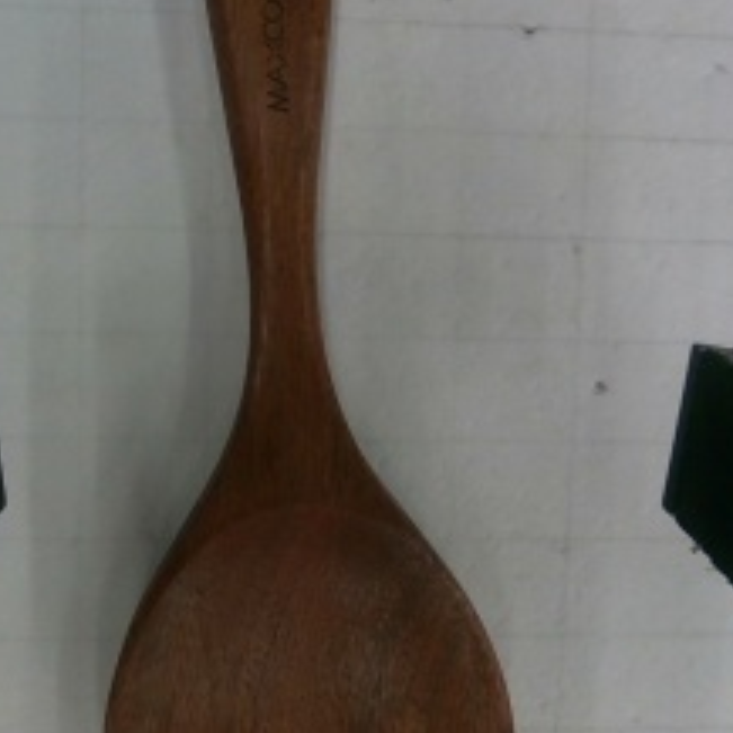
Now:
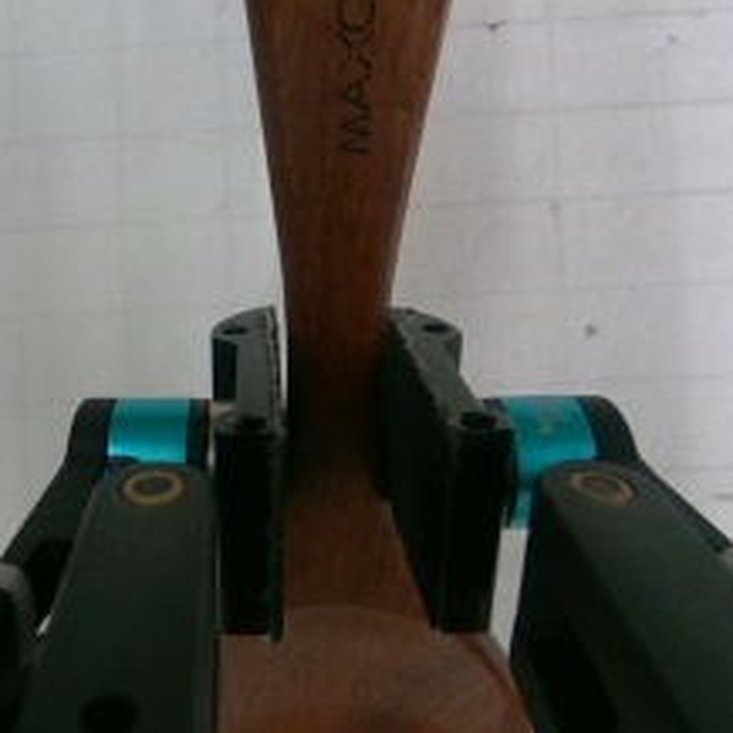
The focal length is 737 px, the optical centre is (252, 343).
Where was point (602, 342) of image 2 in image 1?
[612, 401]
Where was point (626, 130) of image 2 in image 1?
[661, 167]
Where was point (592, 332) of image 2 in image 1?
[602, 389]
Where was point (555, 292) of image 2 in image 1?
[569, 343]
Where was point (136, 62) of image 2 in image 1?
[107, 29]
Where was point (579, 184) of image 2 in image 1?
[605, 223]
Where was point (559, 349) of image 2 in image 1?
[566, 406]
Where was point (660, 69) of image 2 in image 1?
[704, 101]
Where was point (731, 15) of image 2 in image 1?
out of view
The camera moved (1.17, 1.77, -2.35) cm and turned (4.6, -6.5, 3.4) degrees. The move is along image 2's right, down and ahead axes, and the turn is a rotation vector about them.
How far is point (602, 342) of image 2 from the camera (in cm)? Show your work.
Same point in image 1: (612, 401)
Lens distortion: small
Without the rotation = (612, 401) rotated by (-4.6, 6.5, -3.4) degrees = (731, 441)
Shift in x = 731 - 602 = 129 px
Pixels from centre = 731 - 252 = 479 px
Depth = (focal length · move right - pixels from centre · move ahead) / shift = (737 · 1.17 - 479 · (-2.35)) / 129 = (862.29 - (-1125.65)) / 129 = 1987.94 / 129 = 15.4 cm
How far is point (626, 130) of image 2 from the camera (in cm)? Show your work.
Same point in image 1: (661, 167)
Lens distortion: small
Without the rotation = (661, 167) rotated by (-4.6, 6.5, -3.4) degrees = (759, 191)
Shift in x = 759 - 626 = 133 px
Pixels from centre = 759 - 252 = 507 px
Depth = (focal length · move right - pixels from centre · move ahead) / shift = (737 · 1.17 - 507 · (-2.35)) / 133 = (862.29 - (-1191.45)) / 133 = 2053.74 / 133 = 15.4 cm
